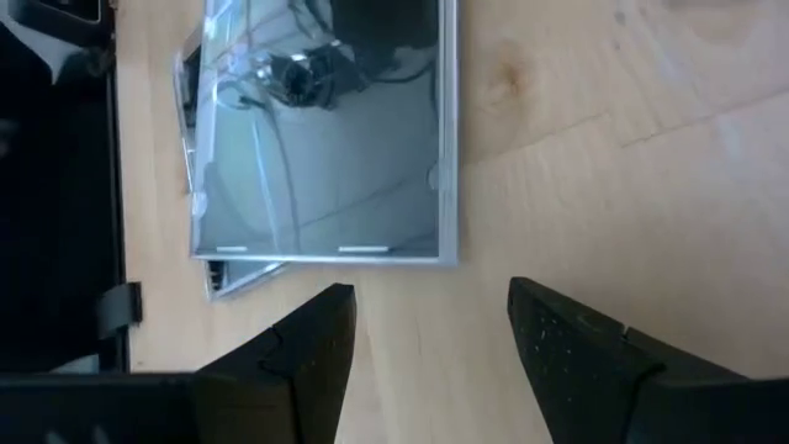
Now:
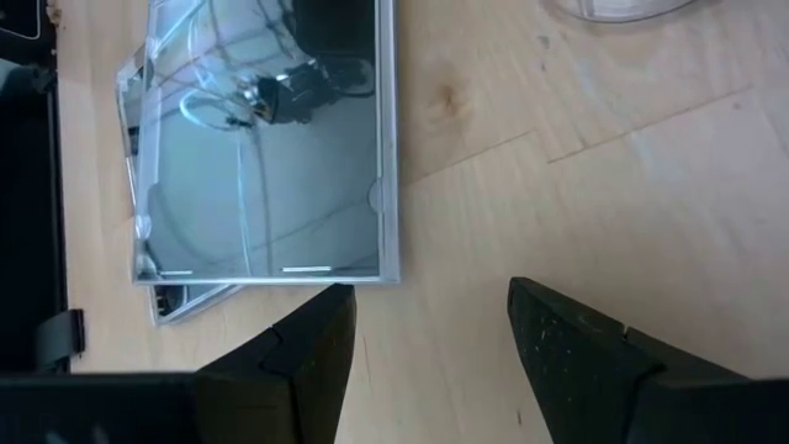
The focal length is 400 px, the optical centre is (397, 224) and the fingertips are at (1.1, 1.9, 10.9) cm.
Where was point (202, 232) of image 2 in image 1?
[255, 209]
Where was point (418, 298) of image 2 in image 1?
[475, 283]
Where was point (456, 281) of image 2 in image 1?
[515, 267]
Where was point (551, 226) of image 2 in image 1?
[621, 213]
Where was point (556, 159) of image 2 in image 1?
[630, 143]
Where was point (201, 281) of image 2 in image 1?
[255, 258]
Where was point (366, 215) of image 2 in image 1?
[424, 194]
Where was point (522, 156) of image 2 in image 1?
[591, 139]
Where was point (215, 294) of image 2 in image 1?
[268, 270]
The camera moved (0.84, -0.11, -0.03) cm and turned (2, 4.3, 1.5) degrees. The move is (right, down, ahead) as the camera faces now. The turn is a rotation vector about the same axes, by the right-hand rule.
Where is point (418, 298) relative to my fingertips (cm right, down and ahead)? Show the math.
Match in image 1: (475, 283)
Lens distortion: small
Corrected for the turn = (475, 283) rotated by (-2, -4.3, -1.5) degrees = (446, 295)
Shift in x = 446 - 418 = 28 px
Pixels from centre = 446 - 397 = 49 px
Depth = (focal length × move right - pixels from centre × move ahead) / shift = (400 × 0.84 - 49 × (-0.03)) / 28 = (336 - (-1.47)) / 28 = 337.47 / 28 = 12.1 cm
Right of the camera = (x - centre x) × depth / focal length = (418 - 397) × 12.1 / 400 = 0.6 cm
Down from the camera = (y - centre y) × depth / focal length = (298 - 224) × 12.1 / 400 = 2.2 cm
Offset = (right, down, depth) - fingertips = (0.6, 2.2, 12.1) - (1.1, 1.9, 10.9) = (-0.5, 0.3, 1.2) cm
If I closed now, would that point be between the fingertips? maybe
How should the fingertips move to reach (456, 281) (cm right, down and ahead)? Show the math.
Match in image 1: (515, 267)
Lens distortion: small
Corrected for the turn = (515, 267) rotated by (-2, -4.3, -1.5) degrees = (485, 278)
Shift in x = 485 - 456 = 29 px
Pixels from centre = 485 - 397 = 88 px
Depth = (focal length × move right - pixels from centre × move ahead) / shift = (400 × 0.84 - 88 × (-0.03)) / 29 = (336 - (-2.64)) / 29 = 338.64 / 29 = 11.7 cm
Right of the camera = (x - centre x) × depth / focal length = (456 - 397) × 11.7 / 400 = 1.7 cm
Down from the camera = (y - centre y) × depth / focal length = (281 - 224) × 11.7 / 400 = 1.7 cm
Offset = (right, down, depth) - fingertips = (1.7, 1.7, 11.7) - (1.1, 1.9, 10.9) = (0.6, -0.2, 0.8) cm
If I closed now, would that point be between the fingertips? maybe
